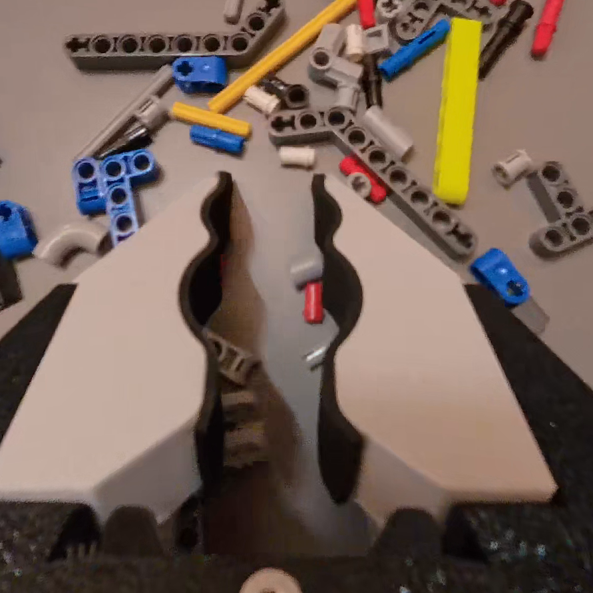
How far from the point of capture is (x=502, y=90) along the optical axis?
0.155 metres

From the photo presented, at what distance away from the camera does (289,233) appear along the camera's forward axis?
0.496 feet

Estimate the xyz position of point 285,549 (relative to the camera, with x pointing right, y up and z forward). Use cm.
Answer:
(-0.3, -6.3, 14.6)

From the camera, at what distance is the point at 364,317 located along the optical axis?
9.0cm

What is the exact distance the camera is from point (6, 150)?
0.498 feet

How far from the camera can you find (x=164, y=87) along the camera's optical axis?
0.494ft

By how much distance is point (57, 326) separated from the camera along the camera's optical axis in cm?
8.6

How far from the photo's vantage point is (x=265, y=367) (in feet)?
0.488

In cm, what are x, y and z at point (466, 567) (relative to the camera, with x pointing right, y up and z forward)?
(1.7, -2.6, 5.8)

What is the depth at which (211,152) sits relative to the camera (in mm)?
152

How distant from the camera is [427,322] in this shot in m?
0.090

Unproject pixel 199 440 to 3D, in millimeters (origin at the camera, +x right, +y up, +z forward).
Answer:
(-13, -18, 73)
